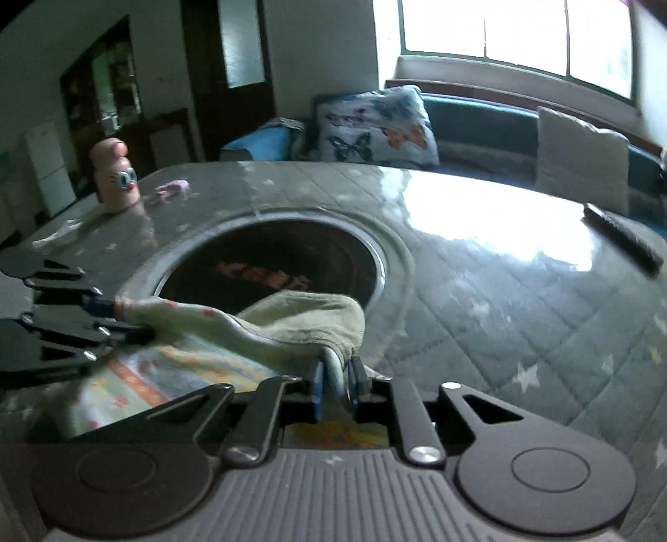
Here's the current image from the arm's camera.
Input: What's the depth of the point at (105, 257) in this frame? Round it.
Output: Its depth is about 14 in.
Input: If you measured straight from the point at (105, 257) to the point at (574, 215) with a ruler, what would you get? Round it.
Output: Around 28 in.
Input: Please compare the point at (171, 151) and the point at (574, 215) and say which is nearer to the camera.
Output: The point at (574, 215), it seems.
Input: Between the point at (460, 151) and the point at (444, 328), how far is it? Round it.
Output: Roughly 64 in.
Input: Report the depth value at the point at (460, 151). Round it.
Output: Roughly 59 in.
Input: Could you figure out which of the point at (92, 311) and the point at (515, 116) is farther away?
Output: That's the point at (515, 116).
Input: From where this photo was taken, how far away is the point at (444, 328)? Round it.
Output: The point at (444, 328) sits about 9 in away.
